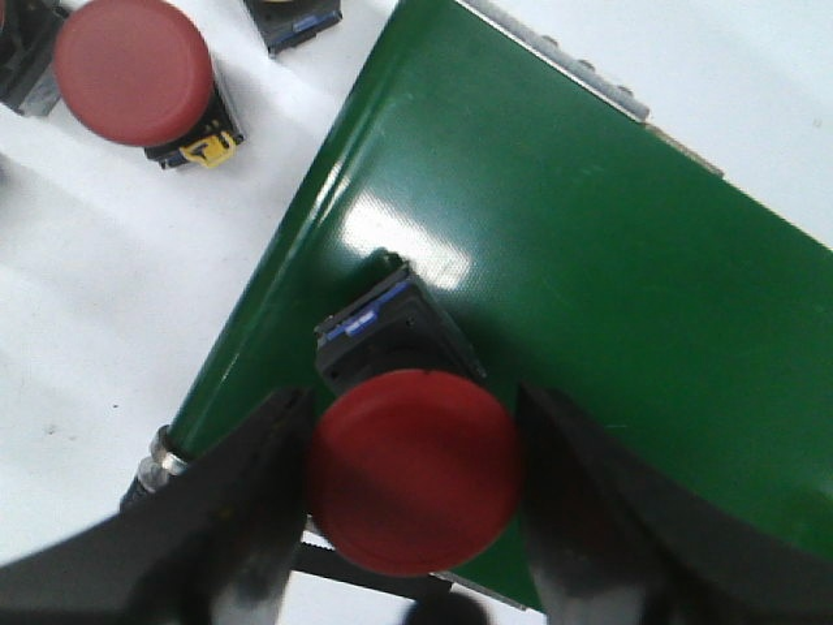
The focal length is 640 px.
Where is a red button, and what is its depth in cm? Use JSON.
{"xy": [414, 468], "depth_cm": 11.0}
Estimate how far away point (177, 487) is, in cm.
8.1
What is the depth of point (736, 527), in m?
0.07
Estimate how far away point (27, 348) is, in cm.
23.9
